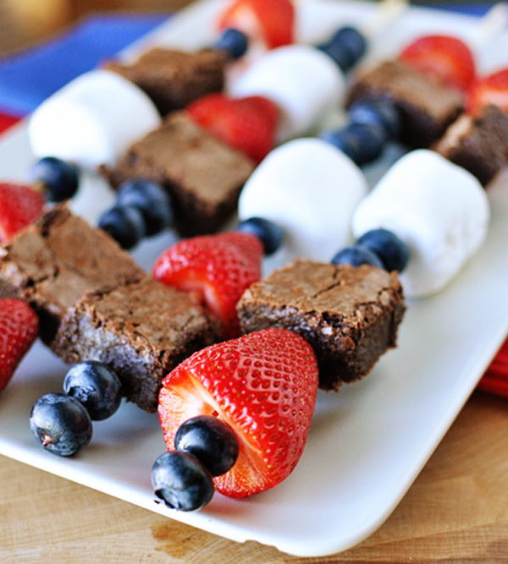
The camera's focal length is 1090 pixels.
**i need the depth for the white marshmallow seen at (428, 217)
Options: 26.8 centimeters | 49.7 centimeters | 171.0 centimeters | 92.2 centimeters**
26.8 centimeters

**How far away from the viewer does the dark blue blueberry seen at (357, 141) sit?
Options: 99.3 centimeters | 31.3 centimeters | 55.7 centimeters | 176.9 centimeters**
31.3 centimeters

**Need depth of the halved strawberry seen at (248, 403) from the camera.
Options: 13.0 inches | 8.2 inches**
8.2 inches

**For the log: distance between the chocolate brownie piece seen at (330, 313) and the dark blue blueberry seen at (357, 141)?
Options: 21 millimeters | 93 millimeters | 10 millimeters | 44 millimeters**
93 millimeters

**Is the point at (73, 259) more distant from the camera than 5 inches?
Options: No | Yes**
Yes

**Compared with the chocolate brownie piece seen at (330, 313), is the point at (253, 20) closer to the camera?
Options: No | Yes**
No

